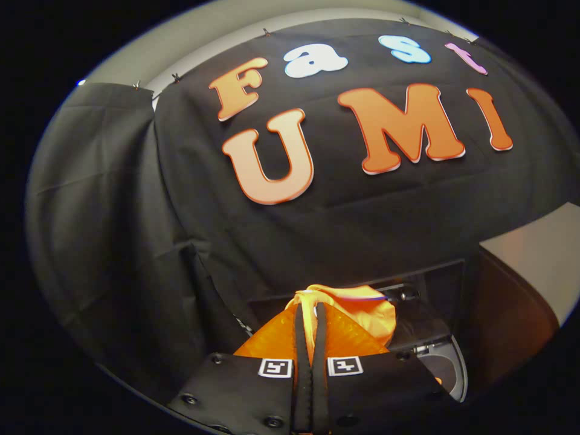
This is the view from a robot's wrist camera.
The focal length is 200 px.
At what distance from the camera does the point at (225, 283) appear? Answer: 81.4 cm
what is distance between the point at (433, 185) and the point at (320, 112) Answer: 47.8 cm
Is it more than 100 cm from the camera to the point at (165, 260)? Answer: no
What's the camera-distance offset of the point at (215, 88) beyond the point at (320, 112)? Answer: 12.6 cm
What's the z-distance of the point at (235, 300) from the camera? Answer: 81.6 cm
distance from the point at (269, 88) to the point at (225, 283)? Answer: 97.0 cm
Checking: how far is the point at (433, 185) from my camera right now? Answer: 51.2 cm
How far away from the viewer does the point at (269, 88) sit? Answer: 64.0 cm
